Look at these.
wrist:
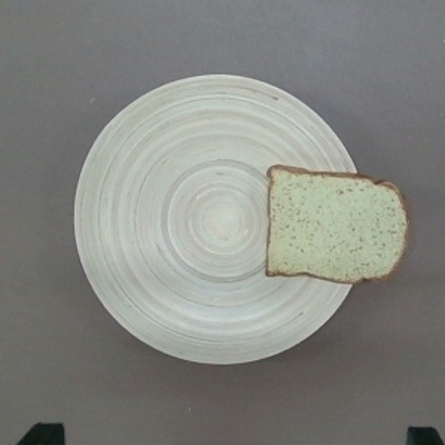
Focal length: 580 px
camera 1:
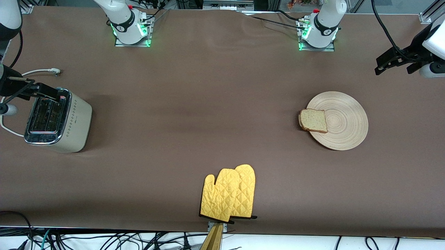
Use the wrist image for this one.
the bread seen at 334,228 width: 13.9 cm
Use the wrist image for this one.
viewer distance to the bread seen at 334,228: 57.4 cm
